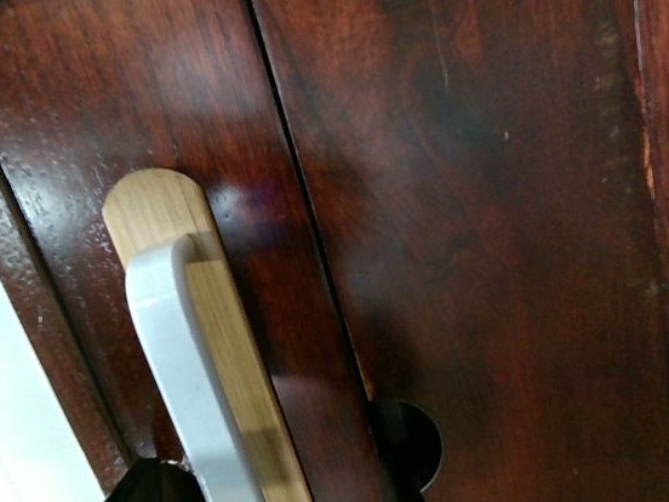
Q: For a narrow frame that holds only half the photo, left or right, which half should go in so the white bar handle is included?
A: left
Q: Suppose the picture is shown in a mirror. Does the white bar handle then appear on the right?
A: yes
